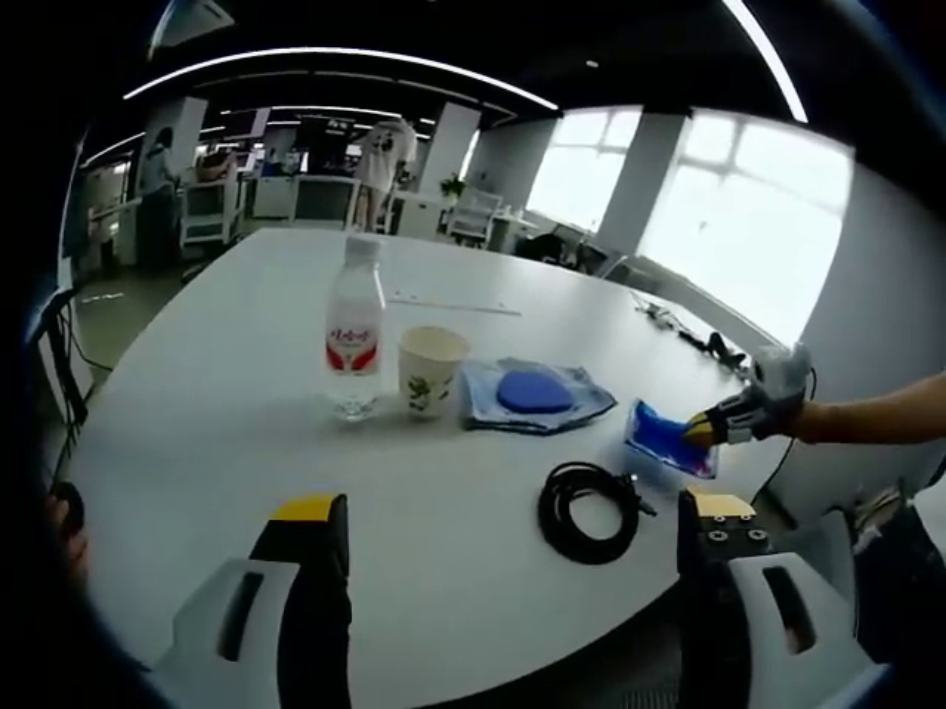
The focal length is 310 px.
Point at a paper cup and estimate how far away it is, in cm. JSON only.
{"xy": [432, 350], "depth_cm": 29.3}
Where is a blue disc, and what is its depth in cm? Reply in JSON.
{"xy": [526, 392], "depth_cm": 40.0}
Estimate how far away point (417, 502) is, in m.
0.233
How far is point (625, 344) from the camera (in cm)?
73.1
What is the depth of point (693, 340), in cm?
103.5
